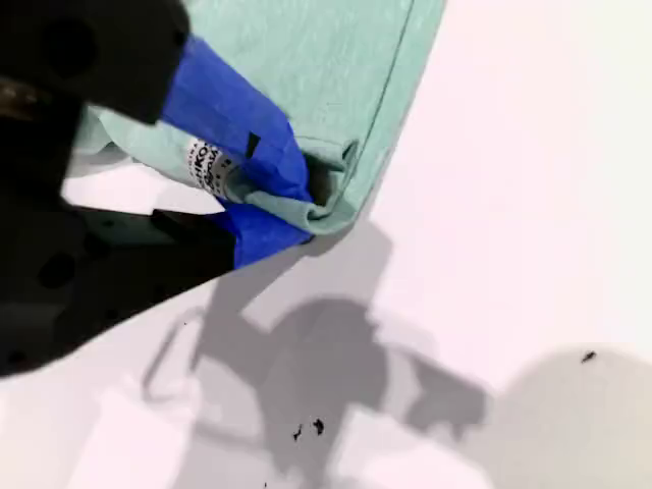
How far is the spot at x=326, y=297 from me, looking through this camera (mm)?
The spot at x=326, y=297 sits about 95 millimeters away.

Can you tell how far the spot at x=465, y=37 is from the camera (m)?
About 0.078 meters from the camera.

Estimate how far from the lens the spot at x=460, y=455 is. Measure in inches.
I'd estimate 2.9 inches.

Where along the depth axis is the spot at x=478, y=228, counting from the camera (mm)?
Estimated at 75 millimeters.

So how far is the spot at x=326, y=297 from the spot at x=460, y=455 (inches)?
Around 1.7 inches.

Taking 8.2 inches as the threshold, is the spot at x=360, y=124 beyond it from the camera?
No

